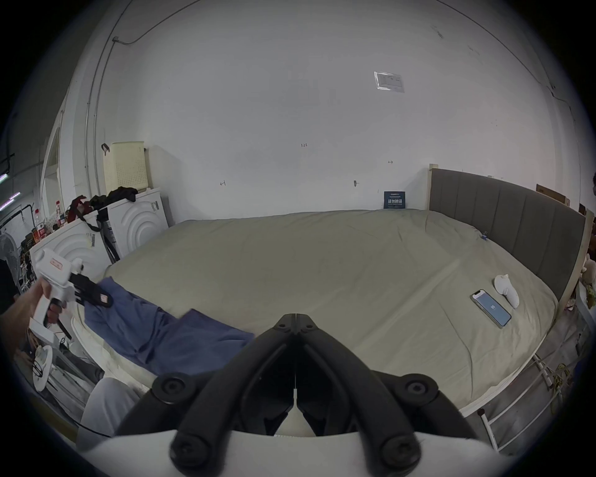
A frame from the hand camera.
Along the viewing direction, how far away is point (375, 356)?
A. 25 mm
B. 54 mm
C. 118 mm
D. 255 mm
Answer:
D
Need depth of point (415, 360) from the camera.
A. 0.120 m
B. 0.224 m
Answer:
B
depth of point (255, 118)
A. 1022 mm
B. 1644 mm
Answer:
A
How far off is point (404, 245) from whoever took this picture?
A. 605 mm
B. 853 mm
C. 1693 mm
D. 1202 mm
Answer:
A
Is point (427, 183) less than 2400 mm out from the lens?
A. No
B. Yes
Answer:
B
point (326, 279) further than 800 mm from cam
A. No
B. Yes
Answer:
A
